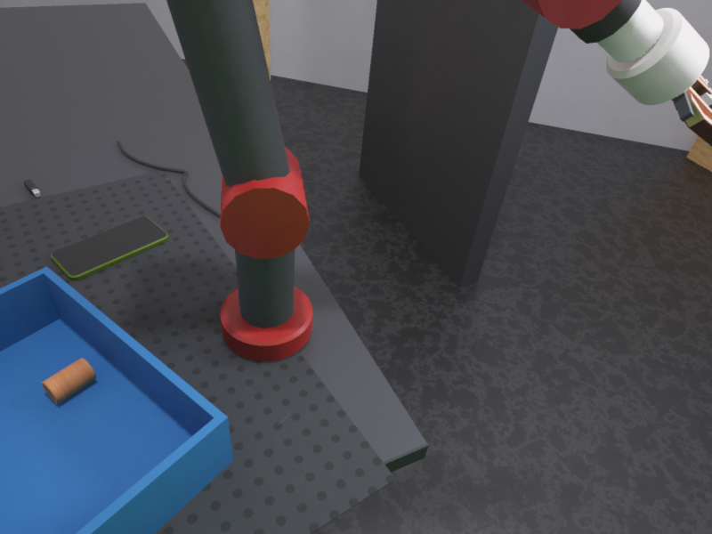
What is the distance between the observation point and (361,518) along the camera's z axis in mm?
1373

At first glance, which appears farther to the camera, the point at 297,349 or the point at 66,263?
the point at 66,263

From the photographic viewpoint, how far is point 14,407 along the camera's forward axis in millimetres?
544

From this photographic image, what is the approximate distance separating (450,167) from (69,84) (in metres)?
1.262

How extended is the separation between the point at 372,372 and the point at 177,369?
8.77 inches

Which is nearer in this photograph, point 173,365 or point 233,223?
point 233,223

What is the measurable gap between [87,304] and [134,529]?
24.0 cm

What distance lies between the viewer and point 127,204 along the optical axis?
2.729 ft

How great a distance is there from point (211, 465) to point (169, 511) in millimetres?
50

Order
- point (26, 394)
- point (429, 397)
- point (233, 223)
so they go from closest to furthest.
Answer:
point (233, 223), point (26, 394), point (429, 397)

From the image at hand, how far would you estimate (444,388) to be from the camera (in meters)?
1.713

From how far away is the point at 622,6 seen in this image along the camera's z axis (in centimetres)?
45.2

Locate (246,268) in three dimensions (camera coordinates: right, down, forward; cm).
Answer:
(-11.5, 0.1, 55.9)

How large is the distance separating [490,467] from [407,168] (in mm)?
1234

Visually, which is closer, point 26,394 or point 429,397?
point 26,394

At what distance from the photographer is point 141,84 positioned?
1176 mm

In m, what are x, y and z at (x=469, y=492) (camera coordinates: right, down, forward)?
(0.310, 0.617, 1.452)

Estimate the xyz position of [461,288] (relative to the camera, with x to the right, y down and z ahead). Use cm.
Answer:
(41.5, 8.6, 209.0)

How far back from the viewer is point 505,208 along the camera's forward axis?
2.563 meters

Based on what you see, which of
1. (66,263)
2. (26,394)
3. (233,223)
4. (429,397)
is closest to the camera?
(233,223)

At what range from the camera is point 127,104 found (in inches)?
43.20

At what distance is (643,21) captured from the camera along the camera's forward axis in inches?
18.52

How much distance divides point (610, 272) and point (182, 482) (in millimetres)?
2179
